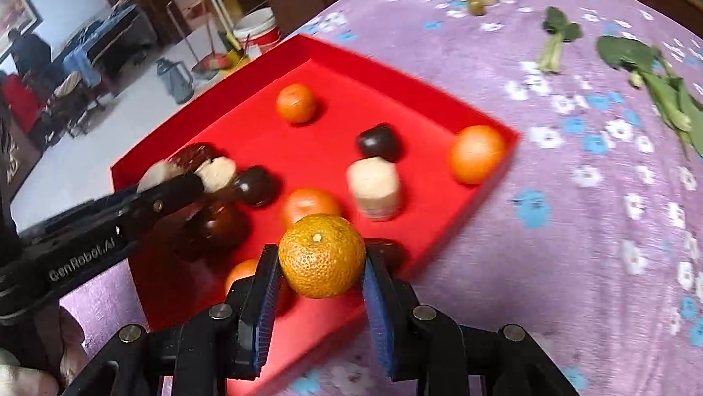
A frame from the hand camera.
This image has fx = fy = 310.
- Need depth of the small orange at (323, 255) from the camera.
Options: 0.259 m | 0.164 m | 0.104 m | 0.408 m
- 0.104 m
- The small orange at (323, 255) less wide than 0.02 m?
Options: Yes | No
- No
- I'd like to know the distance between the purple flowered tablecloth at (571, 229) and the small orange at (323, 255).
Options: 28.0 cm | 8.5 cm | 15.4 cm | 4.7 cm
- 15.4 cm
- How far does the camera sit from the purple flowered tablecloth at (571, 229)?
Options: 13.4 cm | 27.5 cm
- 13.4 cm
